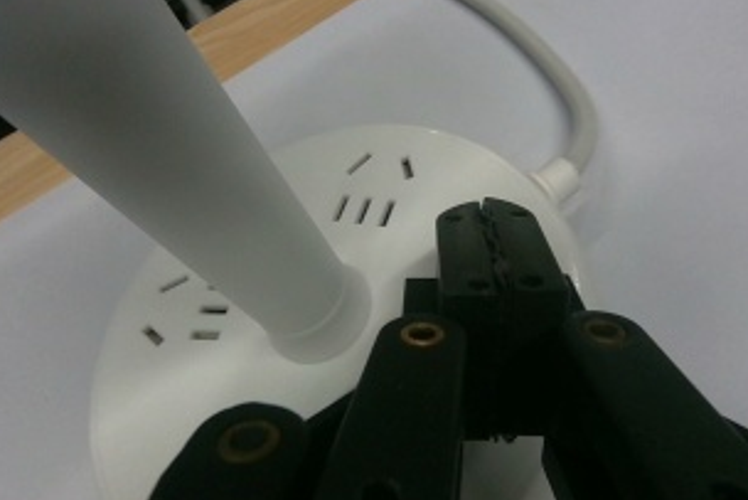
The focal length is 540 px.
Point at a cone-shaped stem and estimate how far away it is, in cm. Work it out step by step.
Position in the image: (153, 121)
Endpoints: (91, 187), (201, 54)
Size in pixels = √((201 − 91)² + (187 − 54)²) = 173 px
Physical size ≈ 2.2 cm
Distance = focal length × physical size ÷ size in pixels = 540 × 2.2 ÷ 173 = 6.9 cm
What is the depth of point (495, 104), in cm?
18.1
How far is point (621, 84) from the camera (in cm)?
17.4
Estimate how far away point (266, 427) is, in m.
0.060
